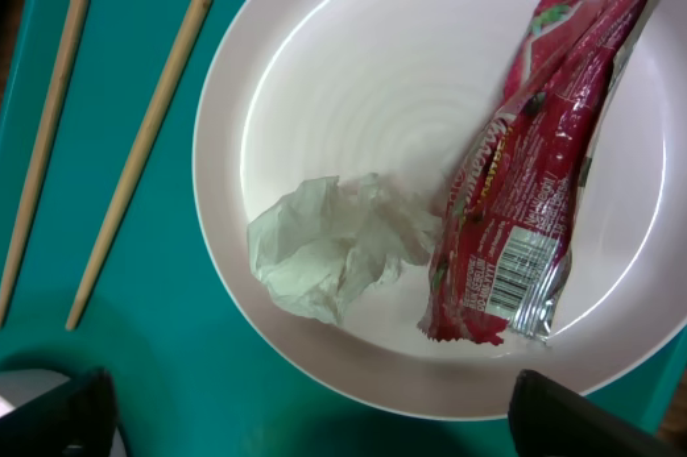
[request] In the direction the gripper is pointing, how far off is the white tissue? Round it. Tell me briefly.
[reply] Approximately 0.06 meters.
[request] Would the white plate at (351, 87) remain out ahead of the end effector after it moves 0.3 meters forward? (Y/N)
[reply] N.
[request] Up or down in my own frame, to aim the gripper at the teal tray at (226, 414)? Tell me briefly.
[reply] Move down.
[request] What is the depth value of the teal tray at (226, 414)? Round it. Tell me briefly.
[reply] I'd say 0.20 meters.
